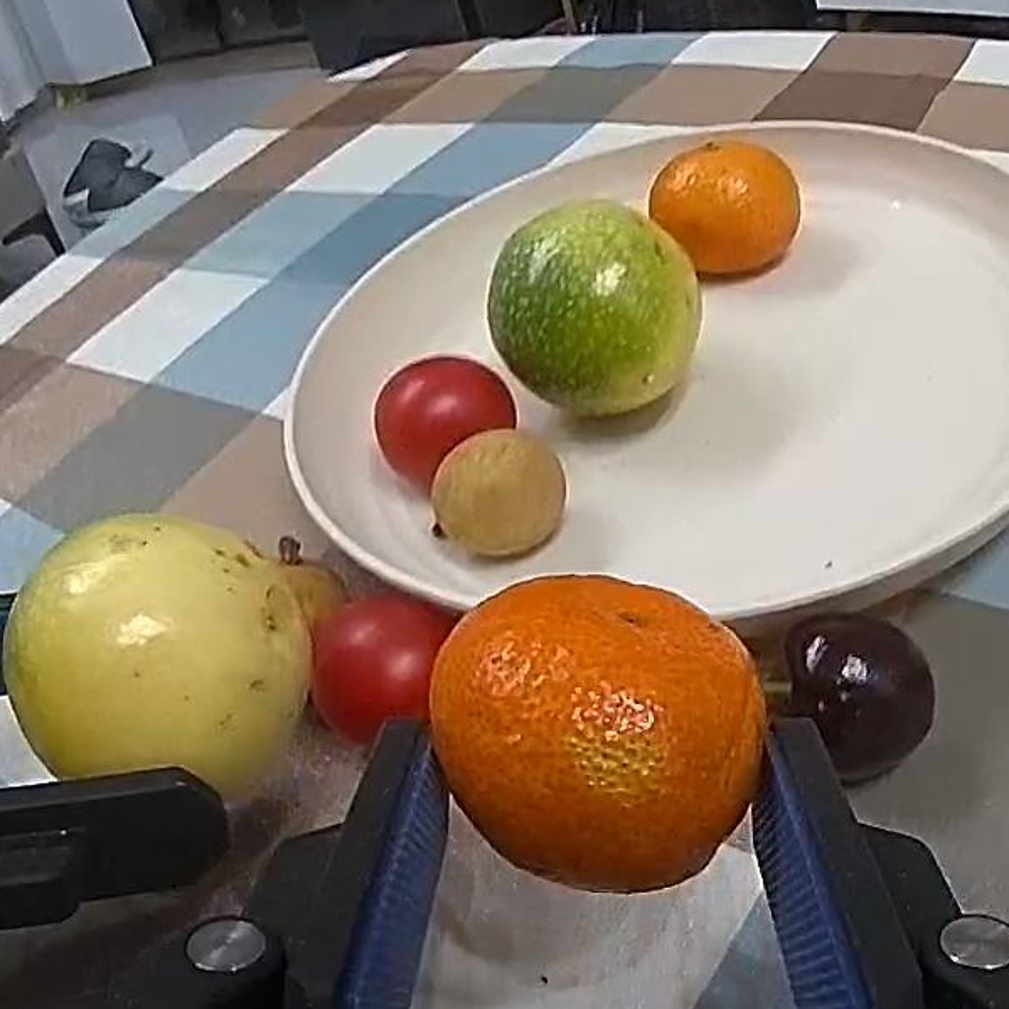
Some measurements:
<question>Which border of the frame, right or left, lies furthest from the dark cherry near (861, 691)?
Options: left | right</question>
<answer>left</answer>
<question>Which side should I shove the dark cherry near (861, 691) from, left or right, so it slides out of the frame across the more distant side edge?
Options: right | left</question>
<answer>right</answer>
